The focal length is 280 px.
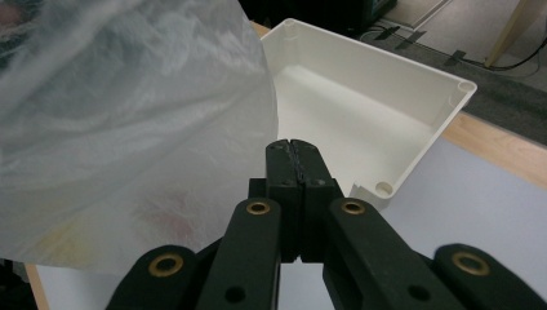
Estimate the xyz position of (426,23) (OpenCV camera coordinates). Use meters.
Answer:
(0.927, -0.790, 1.682)

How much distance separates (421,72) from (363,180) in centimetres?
15.7

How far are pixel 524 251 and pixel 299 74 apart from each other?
38.5 cm

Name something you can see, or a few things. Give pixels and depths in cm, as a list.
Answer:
- cream box (387, 110): 41.8 cm

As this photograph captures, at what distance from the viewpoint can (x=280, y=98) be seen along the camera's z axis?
472mm

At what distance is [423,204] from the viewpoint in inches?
12.83

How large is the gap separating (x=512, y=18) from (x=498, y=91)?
1.032 ft

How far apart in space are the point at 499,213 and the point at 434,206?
0.07m

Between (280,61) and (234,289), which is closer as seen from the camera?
(234,289)

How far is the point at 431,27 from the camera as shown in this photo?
1652 mm

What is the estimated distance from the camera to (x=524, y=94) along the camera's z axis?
1.26 m

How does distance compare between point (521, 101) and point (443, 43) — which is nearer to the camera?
point (521, 101)

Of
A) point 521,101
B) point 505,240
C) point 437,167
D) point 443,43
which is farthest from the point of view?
point 443,43

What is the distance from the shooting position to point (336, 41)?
0.42m

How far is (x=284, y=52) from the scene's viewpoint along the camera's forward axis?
19.15 inches

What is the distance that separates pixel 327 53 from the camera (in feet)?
1.46

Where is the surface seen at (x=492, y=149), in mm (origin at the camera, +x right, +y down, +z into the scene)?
(277, -7, 352)

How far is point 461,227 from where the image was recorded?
30.3cm
